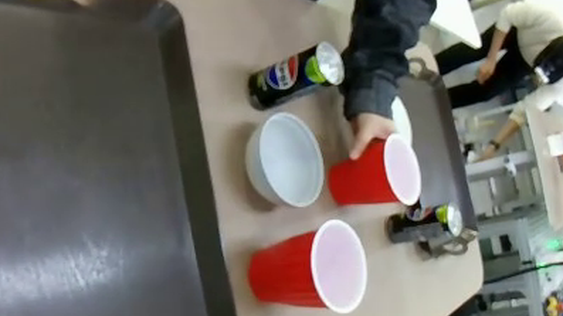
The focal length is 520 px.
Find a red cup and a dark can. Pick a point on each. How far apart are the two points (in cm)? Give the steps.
Red cup: pixel (335, 274), depth ~ 57.6 cm
Dark can: pixel (314, 68), depth ~ 57.0 cm
Gap across the image ~ 23.4 cm
Depth gap = 57.6 - 57.0 = 0.6 cm
Total distance = sqrt(gap across the image**2 + depth gap**2) = sqrt(23.4**2 + 0.6**2) = 23.4 cm
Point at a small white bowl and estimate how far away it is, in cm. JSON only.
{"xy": [285, 167], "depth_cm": 65.1}
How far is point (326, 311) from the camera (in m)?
0.68
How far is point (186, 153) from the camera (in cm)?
52.7
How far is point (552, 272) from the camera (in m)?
2.36
